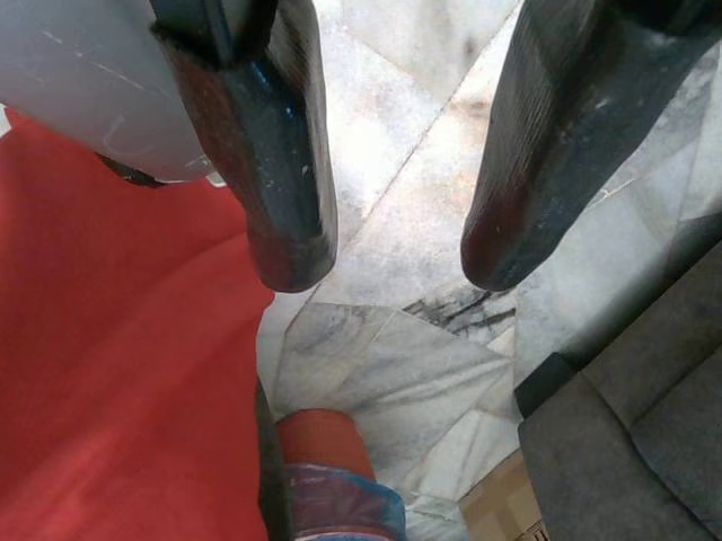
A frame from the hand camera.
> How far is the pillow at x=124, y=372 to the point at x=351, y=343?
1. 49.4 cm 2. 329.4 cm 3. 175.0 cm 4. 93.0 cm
1.
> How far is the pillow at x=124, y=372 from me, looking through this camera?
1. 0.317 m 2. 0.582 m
1.
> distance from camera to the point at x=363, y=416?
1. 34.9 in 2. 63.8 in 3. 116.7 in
1.
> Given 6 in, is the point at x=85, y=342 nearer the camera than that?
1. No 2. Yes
1.
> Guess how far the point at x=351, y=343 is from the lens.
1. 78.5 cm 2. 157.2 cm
1.
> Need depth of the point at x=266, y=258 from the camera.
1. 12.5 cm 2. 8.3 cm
2.
